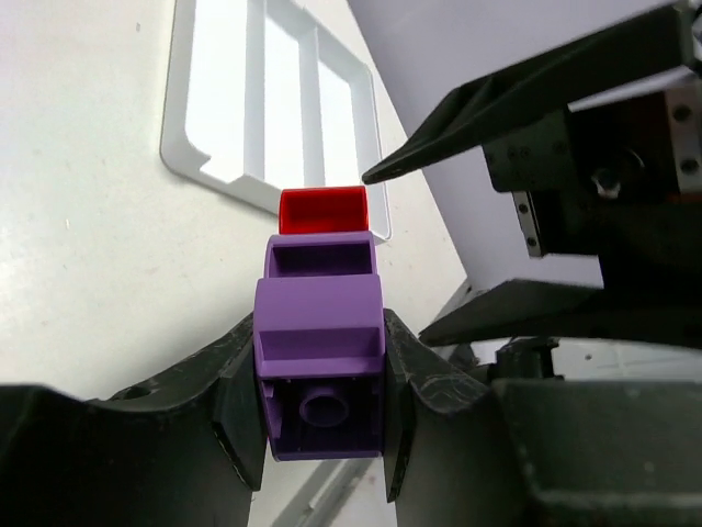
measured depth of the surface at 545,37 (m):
0.640
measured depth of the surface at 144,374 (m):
0.274
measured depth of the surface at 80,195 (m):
0.267
